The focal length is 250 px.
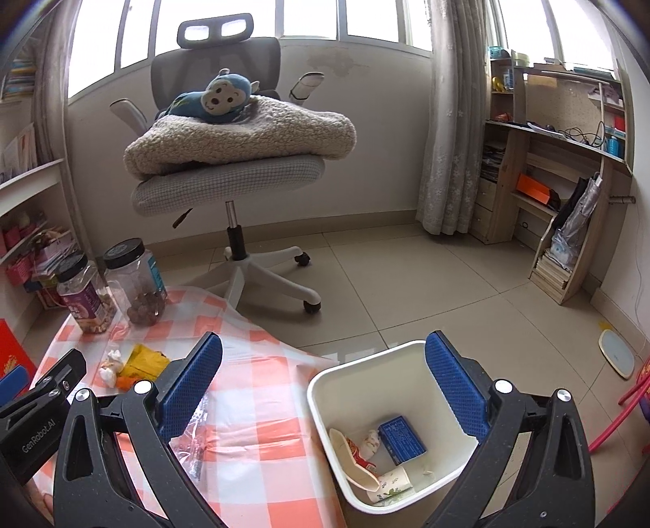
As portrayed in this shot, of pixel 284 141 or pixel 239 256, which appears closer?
pixel 284 141

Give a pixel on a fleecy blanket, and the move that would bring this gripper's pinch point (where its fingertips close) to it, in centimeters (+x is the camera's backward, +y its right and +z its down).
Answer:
[244,138], offset (-31.1, -16.4, -29.2)

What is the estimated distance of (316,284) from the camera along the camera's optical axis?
0.967 meters

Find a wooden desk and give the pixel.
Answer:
(557,150)

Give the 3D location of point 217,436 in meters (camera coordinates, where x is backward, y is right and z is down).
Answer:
(-0.242, -0.137, 0.217)

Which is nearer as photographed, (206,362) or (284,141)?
(206,362)

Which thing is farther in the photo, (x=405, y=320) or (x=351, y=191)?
(x=351, y=191)

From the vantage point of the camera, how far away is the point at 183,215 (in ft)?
2.250

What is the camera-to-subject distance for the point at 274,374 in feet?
1.107

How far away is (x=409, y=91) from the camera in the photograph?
1.087m

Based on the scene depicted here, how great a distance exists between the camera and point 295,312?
0.835 meters

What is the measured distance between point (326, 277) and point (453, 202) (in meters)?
0.776

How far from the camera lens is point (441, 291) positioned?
91.3cm

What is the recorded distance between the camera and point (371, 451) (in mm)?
407

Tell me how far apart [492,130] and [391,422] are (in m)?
1.501

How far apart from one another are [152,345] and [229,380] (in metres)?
0.180

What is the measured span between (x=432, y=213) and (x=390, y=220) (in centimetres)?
29.4

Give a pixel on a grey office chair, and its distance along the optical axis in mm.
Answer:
[228,179], 449 mm

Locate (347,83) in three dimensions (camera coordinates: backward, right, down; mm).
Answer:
(-1015, 115, -920)

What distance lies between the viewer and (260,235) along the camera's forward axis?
1.309 metres

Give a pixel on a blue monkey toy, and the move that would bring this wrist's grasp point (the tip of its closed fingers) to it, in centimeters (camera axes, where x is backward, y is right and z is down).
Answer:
(215,98), offset (-29.5, -24.3, -40.7)
